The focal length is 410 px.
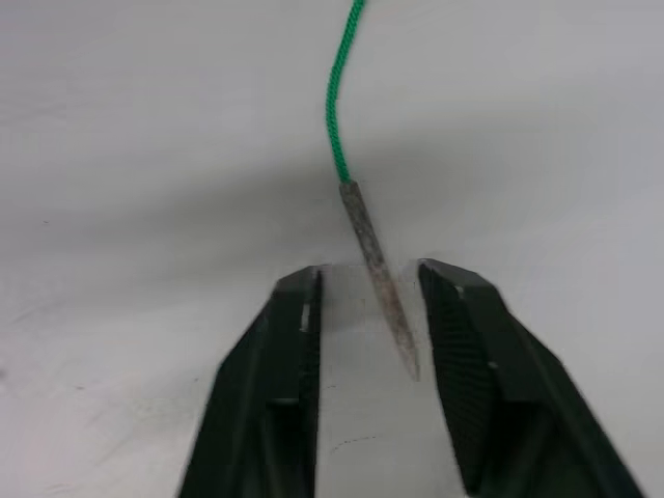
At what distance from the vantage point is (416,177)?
3.98 inches

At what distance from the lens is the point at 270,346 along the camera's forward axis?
67mm

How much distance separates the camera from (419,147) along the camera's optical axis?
0.10 meters

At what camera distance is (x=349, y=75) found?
97 millimetres

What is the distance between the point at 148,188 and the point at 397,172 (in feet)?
0.20

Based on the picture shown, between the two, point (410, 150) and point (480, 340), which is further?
point (410, 150)

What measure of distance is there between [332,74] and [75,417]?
0.353 feet

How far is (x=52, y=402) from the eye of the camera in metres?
0.10

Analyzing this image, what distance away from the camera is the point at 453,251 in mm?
102

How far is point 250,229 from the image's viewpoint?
10.1 centimetres

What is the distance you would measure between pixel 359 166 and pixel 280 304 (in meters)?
0.04

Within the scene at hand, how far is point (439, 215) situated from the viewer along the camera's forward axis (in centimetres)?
10.2

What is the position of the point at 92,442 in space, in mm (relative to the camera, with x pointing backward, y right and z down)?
(-103, -62, 51)

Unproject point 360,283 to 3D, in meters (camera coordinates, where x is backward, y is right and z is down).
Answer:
(-0.105, 0.007, 0.010)

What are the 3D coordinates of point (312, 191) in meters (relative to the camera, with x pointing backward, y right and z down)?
(-0.102, -0.005, -0.013)

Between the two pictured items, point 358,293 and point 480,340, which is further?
point 358,293

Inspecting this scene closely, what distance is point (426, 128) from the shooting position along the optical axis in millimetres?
102

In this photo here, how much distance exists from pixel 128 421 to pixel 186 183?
0.209 feet

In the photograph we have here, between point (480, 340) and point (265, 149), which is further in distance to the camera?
point (265, 149)

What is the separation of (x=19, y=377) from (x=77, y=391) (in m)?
0.01

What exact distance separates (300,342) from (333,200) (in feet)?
0.15
